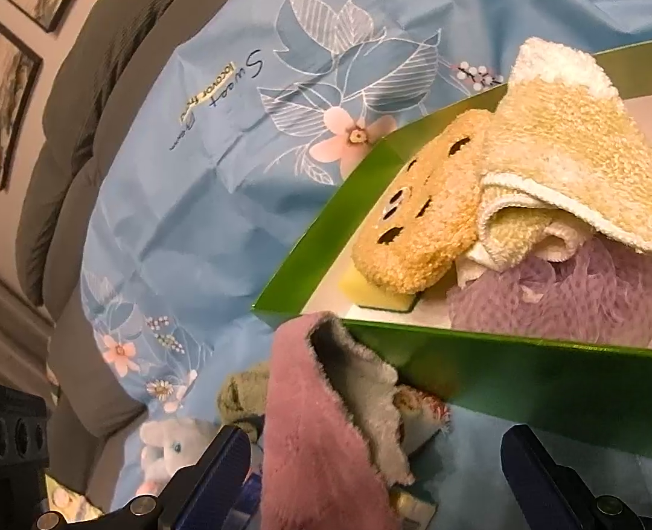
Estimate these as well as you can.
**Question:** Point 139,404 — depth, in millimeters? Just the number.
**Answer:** 684

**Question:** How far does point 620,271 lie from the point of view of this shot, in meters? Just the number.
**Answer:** 0.105

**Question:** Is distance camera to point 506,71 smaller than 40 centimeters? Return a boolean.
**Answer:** True

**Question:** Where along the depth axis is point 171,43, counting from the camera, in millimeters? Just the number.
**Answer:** 514

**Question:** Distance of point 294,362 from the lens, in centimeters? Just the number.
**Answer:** 15.1

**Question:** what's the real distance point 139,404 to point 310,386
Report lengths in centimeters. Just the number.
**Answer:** 71.3

